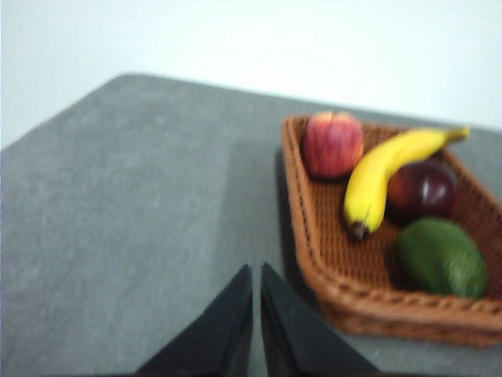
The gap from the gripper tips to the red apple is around 28.0 cm.
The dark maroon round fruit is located 26.0 cm from the end effector's fingertips.
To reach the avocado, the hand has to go right.
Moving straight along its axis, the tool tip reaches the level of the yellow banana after 23.8 cm.
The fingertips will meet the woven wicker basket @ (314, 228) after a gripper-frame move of 4.0 cm to the right, 4.6 cm down and 12.7 cm forward.
